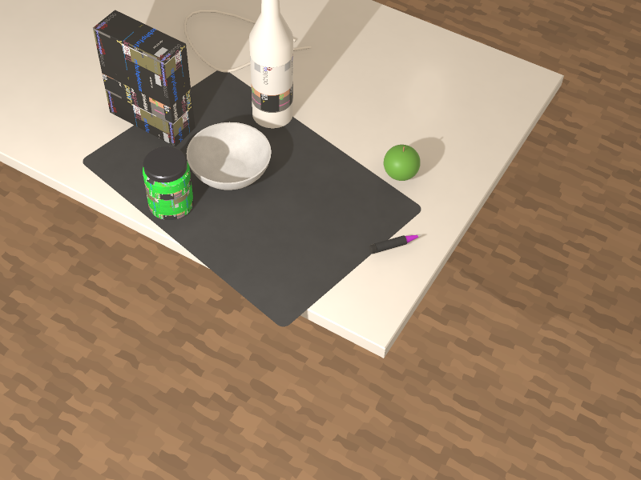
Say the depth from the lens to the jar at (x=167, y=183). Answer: 5.3 feet
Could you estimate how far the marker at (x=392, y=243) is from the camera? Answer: 5.4 feet
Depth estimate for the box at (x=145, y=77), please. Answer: 5.5 feet
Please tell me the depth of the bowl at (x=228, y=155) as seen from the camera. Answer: 5.8 feet
